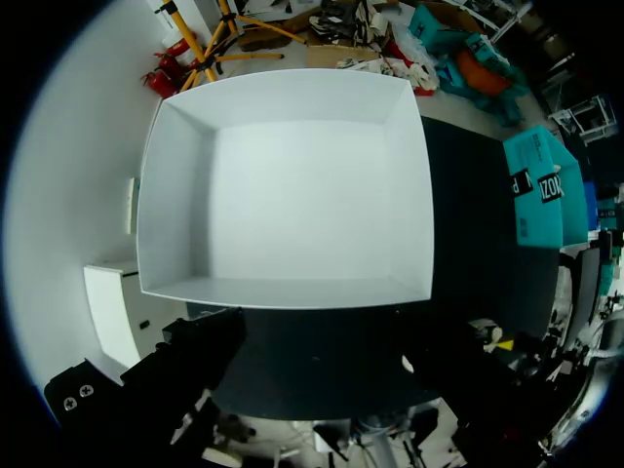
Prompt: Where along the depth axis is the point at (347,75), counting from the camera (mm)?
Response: 211

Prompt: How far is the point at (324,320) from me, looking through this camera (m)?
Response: 0.347

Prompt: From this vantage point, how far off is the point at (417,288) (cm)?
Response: 23.7

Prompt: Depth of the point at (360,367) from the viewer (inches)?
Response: 13.8

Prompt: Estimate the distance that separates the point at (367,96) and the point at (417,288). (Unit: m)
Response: 0.288

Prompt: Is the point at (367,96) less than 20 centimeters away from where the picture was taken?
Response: nope

